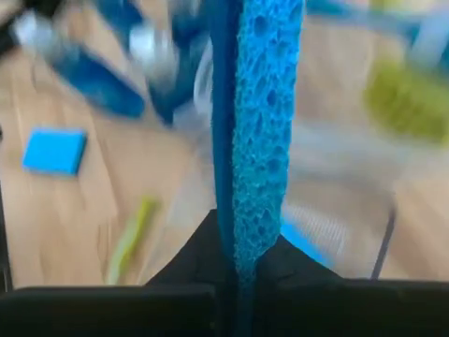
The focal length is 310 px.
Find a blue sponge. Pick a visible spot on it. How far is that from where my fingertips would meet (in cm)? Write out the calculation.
Where the fingertips would meet: pixel (228, 222), depth ~ 10.9 cm
Blue sponge: pixel (57, 144), depth ~ 45.0 cm
Ahead = object depth - fingertip depth = 45.0 - 10.9 = 34.1 cm
Right of the fingertips ~ -22.0 cm
Down from the fingertips ~ -5.7 cm
Straight-line distance = sqrt(ahead**2 + right**2 + down**2) = sqrt(34.1**2 + (-22.0)**2 + (-5.7)**2) = 41.0 cm
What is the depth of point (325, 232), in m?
0.299
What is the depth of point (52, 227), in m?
0.429
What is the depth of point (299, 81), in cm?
35.5
